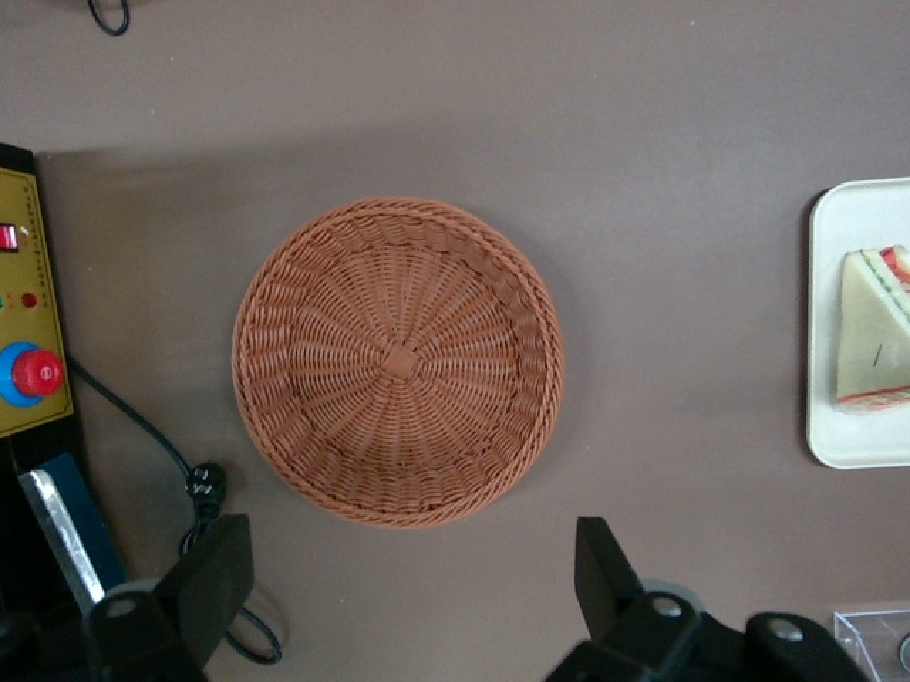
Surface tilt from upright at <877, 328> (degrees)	26
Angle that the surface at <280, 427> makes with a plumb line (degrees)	36
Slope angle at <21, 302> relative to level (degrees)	85
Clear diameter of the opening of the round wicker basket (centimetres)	27
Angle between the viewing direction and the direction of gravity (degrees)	7
